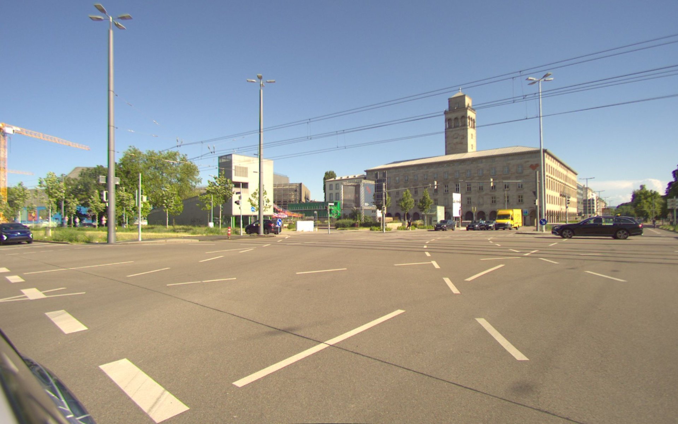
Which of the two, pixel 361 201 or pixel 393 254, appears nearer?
pixel 393 254

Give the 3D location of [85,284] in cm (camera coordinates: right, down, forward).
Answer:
(-560, 161, 797)

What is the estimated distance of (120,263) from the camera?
11720 mm

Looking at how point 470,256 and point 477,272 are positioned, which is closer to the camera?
point 477,272

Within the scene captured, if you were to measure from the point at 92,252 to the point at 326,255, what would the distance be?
449 inches

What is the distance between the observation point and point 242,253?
14.6 meters

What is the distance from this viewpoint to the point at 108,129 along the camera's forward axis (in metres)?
22.6

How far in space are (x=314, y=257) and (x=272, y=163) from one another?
199 feet

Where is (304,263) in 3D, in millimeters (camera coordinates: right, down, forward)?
(-898, 1573, 10770)

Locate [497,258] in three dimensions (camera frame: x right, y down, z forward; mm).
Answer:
(5182, 1478, 11148)

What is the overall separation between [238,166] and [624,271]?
204ft

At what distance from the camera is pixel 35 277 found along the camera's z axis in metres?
9.06

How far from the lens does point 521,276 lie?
7969mm

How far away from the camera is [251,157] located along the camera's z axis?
67111 mm

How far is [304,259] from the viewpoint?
11.9 meters

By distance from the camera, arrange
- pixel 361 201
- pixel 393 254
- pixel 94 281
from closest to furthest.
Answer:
pixel 94 281
pixel 393 254
pixel 361 201

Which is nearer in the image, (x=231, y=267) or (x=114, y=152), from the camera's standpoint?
(x=231, y=267)

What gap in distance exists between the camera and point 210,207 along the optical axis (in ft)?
192

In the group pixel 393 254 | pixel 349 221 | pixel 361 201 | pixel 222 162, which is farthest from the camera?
pixel 361 201

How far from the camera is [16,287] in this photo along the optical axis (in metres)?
7.73

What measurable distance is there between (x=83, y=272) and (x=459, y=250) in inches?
509

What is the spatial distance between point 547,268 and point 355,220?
57315 mm

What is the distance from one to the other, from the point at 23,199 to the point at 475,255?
4758 cm
